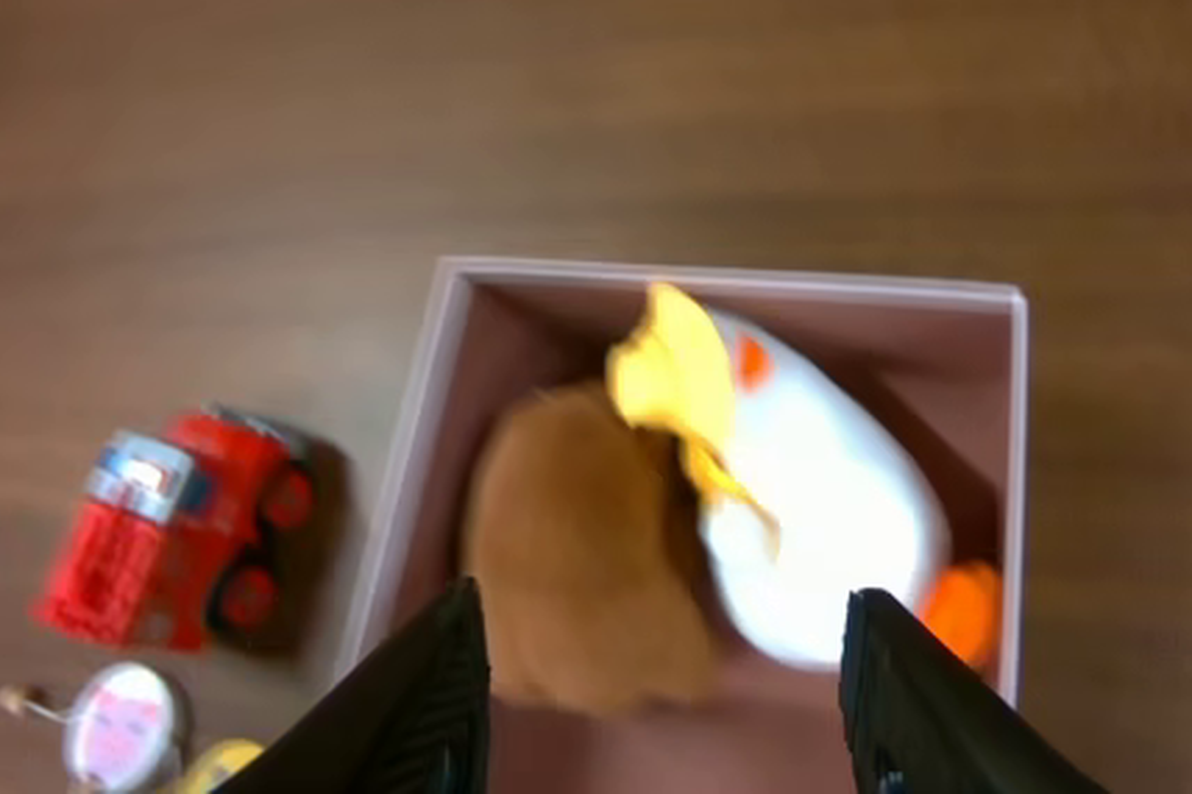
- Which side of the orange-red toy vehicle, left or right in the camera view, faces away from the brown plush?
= left
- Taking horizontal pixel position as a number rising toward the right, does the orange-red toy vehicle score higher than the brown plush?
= no
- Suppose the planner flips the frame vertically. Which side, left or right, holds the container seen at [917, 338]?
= right
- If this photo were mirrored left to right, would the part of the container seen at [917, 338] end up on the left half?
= yes
